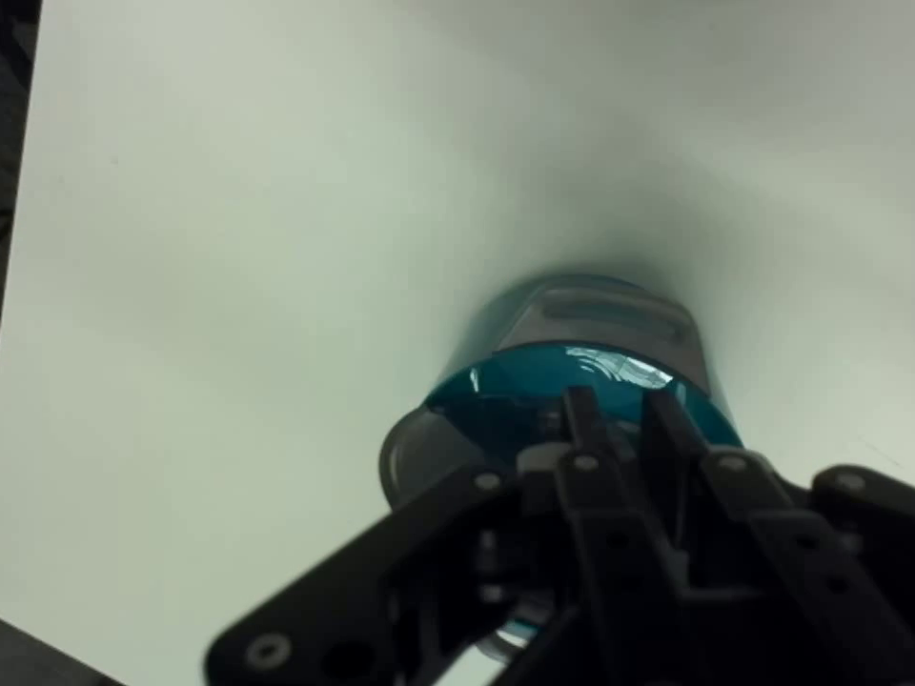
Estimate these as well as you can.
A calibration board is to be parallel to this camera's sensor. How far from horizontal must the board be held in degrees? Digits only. 29
